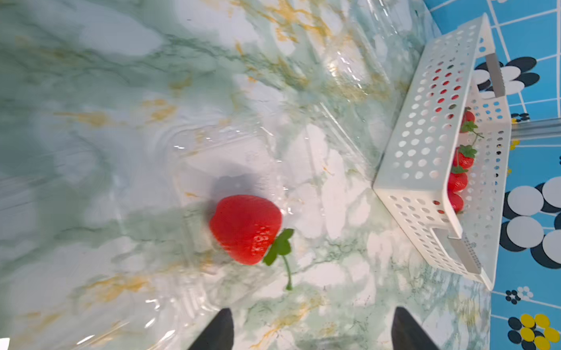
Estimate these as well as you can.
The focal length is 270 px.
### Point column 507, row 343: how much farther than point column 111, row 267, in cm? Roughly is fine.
47

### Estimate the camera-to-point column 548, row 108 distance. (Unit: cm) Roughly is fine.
61

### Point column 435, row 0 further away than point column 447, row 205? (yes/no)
Yes.

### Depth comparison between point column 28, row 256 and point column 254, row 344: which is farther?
point column 254, row 344

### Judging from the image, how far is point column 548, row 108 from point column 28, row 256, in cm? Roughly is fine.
94

